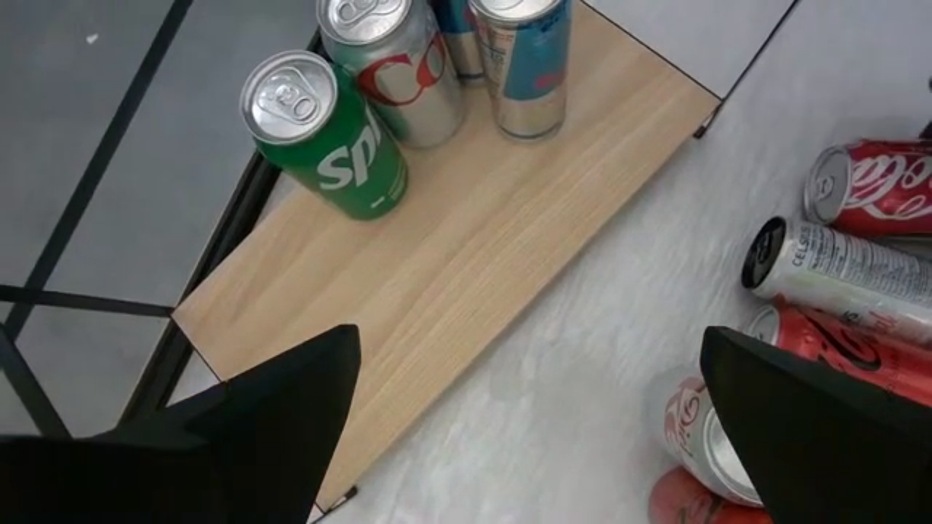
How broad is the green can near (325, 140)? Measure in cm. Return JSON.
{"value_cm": 5.8}

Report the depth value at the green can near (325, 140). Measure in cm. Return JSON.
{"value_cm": 24.3}

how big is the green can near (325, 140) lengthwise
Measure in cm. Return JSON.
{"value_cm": 12.0}

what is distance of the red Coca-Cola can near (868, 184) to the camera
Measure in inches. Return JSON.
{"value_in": 11.6}

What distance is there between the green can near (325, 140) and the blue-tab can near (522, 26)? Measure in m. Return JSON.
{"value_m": 0.113}

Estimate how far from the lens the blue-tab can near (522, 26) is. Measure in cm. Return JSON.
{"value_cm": 22.3}

